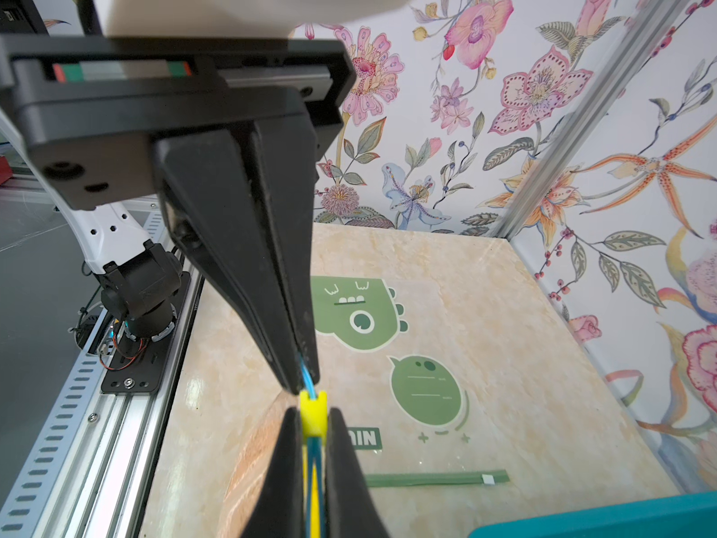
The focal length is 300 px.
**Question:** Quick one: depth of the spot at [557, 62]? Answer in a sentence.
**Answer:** The spot at [557, 62] lies at roughly 58.5 cm from the camera.

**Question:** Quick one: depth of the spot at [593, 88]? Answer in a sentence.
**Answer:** The spot at [593, 88] lies at roughly 62.8 cm from the camera.

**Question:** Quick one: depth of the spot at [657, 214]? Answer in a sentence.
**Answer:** The spot at [657, 214] lies at roughly 55.4 cm from the camera.

